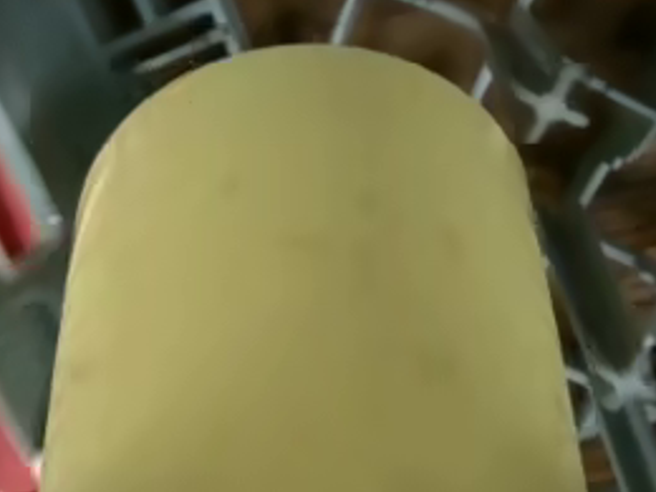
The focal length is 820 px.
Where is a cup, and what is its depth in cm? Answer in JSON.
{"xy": [301, 377], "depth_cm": 7.8}
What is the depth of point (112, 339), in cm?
8.6
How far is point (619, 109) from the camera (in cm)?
20.9
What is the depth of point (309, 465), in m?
0.07
